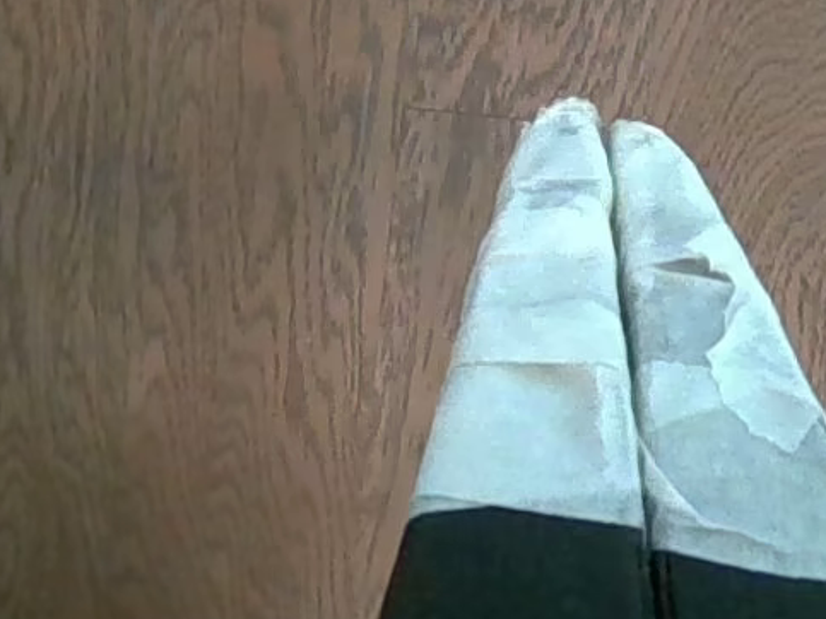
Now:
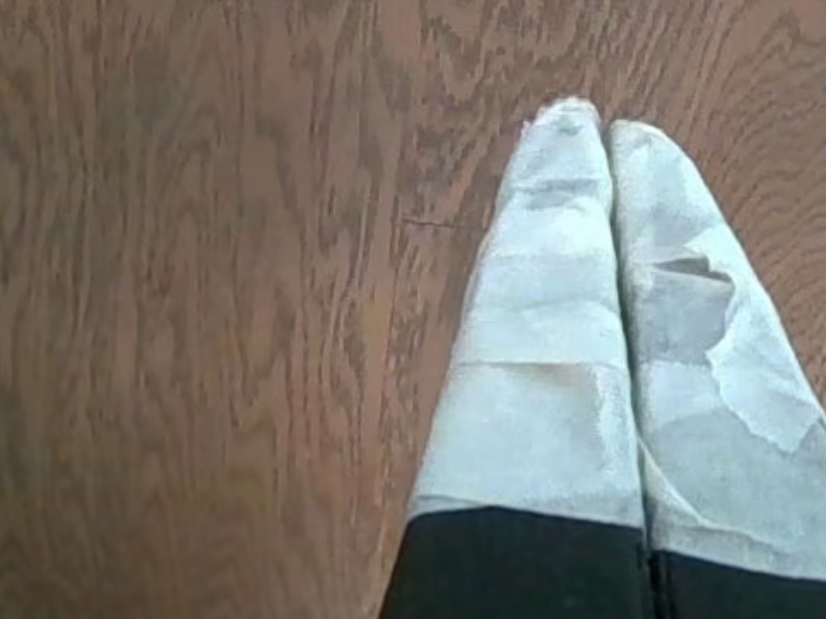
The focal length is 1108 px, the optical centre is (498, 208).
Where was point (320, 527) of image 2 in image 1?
[322, 411]
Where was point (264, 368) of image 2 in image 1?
[266, 253]
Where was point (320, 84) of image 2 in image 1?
out of view
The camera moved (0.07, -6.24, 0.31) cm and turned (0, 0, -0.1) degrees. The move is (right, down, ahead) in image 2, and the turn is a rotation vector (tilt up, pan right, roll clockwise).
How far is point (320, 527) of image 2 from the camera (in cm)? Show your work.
In image 1: (322, 411)
Lens distortion: small
Without the rotation = (322, 411) rotated by (0, 0, 0.1) degrees = (322, 411)
Disparity in y = 411 - 527 = -116 px
Pixels from centre = 411 - 208 = 203 px
Depth = (focal length * move down - pixels from centre * move ahead) / disparity = (1108 * (-6.24) - 203 * 0.31) / (-116) = (-6913.92 - 62.93) / (-116) = -6976.85 / (-116) = 60.1 cm
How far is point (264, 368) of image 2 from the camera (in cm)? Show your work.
In image 1: (266, 253)
Lens distortion: small
Without the rotation = (266, 253) rotated by (0, 0, 0.1) degrees = (266, 253)
Disparity in y = 253 - 368 = -115 px
Pixels from centre = 253 - 208 = 45 px
Depth = (focal length * move down - pixels from centre * move ahead) / disparity = (1108 * (-6.24) - 45 * 0.31) / (-115) = (-6913.92 - 13.95) / (-115) = -6927.87 / (-115) = 60.2 cm
